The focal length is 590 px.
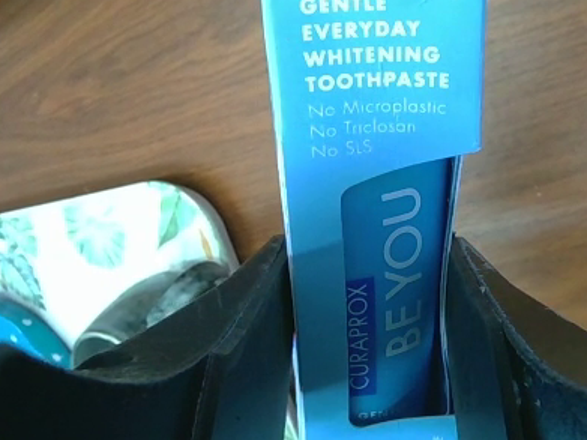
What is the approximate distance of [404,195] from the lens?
116mm

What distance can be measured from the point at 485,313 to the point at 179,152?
33.1 centimetres

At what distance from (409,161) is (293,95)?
2.4cm

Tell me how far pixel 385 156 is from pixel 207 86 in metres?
0.273

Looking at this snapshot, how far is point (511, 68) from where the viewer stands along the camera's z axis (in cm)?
25.5

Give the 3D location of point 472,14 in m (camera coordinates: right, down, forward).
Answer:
(0.029, -0.034, 0.093)

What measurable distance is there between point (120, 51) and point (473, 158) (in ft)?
0.790

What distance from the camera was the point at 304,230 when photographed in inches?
4.53

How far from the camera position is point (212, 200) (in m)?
0.400

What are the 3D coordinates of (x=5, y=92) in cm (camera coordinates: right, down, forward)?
(-22.0, -9.9, 48.0)

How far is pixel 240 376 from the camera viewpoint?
0.043 m

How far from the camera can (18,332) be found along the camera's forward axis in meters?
0.560

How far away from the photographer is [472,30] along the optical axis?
94 mm

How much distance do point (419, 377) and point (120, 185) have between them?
0.410 m

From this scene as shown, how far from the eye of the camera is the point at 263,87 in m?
0.339

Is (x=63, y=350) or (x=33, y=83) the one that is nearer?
(x=33, y=83)

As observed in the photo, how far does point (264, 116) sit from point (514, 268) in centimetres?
16.4

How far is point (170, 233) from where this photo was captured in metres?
0.429

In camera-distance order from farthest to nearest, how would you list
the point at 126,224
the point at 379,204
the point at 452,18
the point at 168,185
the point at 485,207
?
the point at 126,224, the point at 168,185, the point at 485,207, the point at 379,204, the point at 452,18

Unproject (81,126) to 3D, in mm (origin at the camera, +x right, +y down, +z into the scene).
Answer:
(-151, -68, 445)

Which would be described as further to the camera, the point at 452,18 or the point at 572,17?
the point at 572,17

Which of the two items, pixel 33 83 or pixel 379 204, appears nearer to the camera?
pixel 379 204

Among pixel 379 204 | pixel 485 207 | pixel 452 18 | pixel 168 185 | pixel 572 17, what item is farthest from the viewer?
pixel 168 185
